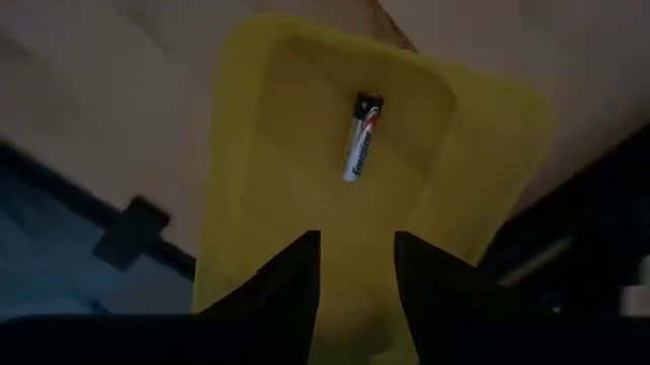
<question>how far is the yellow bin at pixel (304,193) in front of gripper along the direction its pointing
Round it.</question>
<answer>Something like 10 centimeters.</answer>
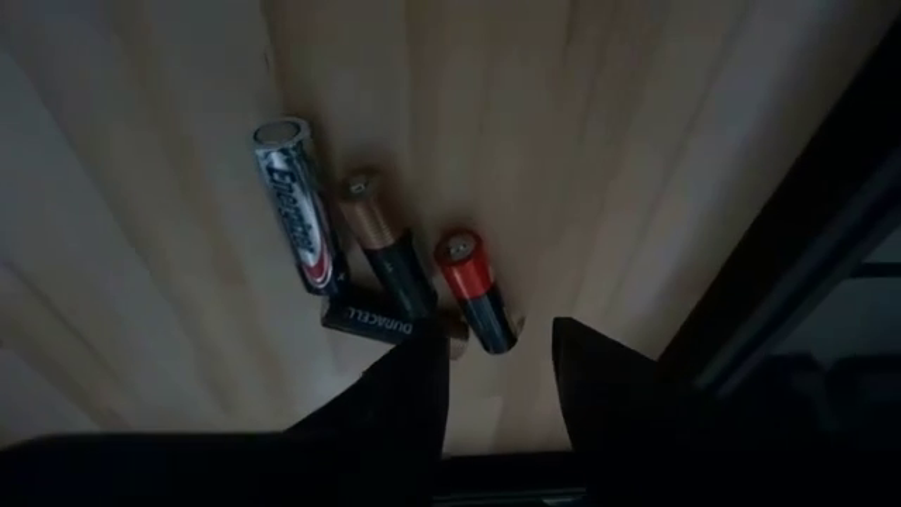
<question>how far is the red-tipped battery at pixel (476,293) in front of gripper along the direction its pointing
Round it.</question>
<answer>Something like 3 centimeters.</answer>
